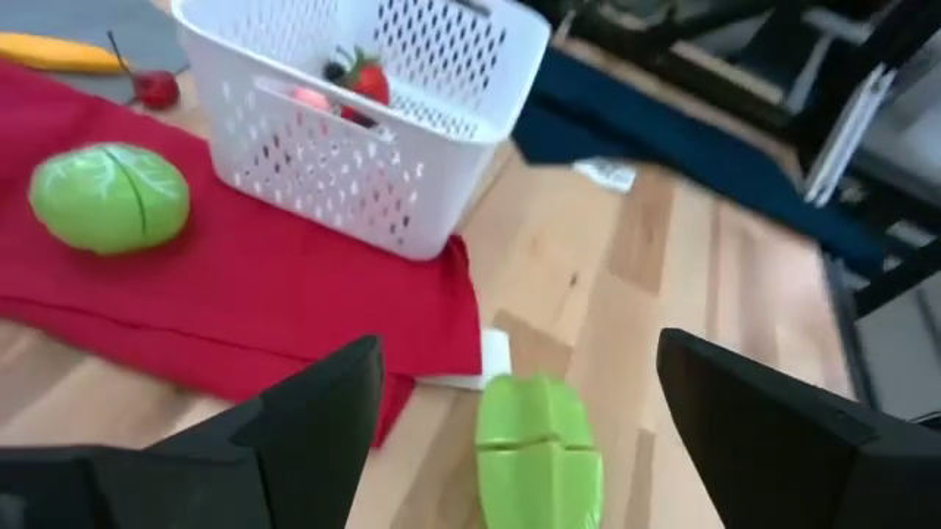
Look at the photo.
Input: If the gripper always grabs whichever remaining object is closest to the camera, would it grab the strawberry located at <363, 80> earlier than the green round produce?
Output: no
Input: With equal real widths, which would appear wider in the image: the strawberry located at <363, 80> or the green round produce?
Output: the green round produce
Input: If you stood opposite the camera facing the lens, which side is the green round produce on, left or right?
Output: right
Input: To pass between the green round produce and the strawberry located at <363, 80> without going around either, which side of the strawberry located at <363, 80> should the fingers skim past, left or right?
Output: left
